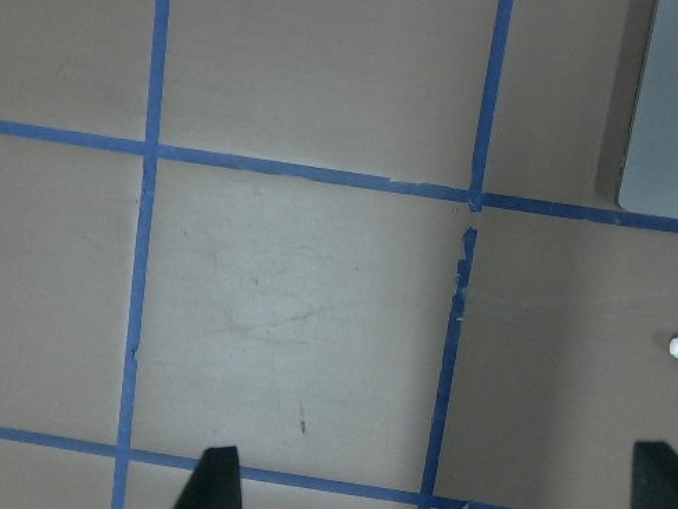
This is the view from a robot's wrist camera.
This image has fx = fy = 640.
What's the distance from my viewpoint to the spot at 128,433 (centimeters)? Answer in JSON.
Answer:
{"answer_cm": 52.4}
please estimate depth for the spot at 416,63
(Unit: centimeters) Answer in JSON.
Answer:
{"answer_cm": 44.7}
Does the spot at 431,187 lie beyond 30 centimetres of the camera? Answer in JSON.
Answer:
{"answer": true}
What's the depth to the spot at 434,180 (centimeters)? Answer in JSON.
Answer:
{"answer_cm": 46.1}
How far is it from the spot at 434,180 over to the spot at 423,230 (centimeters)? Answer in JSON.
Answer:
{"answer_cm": 3.7}
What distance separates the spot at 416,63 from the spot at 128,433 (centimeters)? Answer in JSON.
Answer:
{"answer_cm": 36.1}
